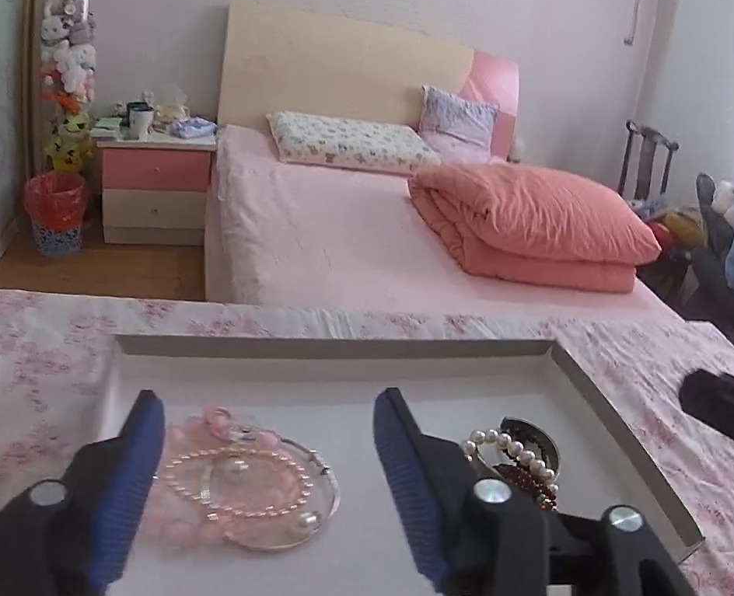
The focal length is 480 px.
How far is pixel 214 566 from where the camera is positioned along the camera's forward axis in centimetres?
18.4

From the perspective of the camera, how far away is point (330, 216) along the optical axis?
4.445 ft

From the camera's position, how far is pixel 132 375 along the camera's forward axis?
25.5cm

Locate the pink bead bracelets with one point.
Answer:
(228,475)

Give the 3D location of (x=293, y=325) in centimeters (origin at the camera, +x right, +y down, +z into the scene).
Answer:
(-5.6, 2.2, 36.5)

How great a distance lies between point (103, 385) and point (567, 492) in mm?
290

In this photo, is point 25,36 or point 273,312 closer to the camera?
point 273,312

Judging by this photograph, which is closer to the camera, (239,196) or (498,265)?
(498,265)

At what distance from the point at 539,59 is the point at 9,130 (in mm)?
2644

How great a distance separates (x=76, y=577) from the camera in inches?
2.04

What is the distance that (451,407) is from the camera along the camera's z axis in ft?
1.044

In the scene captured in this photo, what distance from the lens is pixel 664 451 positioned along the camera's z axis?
1.083 ft

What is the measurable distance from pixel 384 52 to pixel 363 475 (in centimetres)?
212.4

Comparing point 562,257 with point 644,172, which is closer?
point 562,257

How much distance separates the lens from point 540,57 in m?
2.297

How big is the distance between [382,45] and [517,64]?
0.801 m

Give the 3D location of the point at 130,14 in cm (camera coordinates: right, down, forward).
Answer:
(-95.1, -122.4, 158.8)

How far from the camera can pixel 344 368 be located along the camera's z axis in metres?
0.310
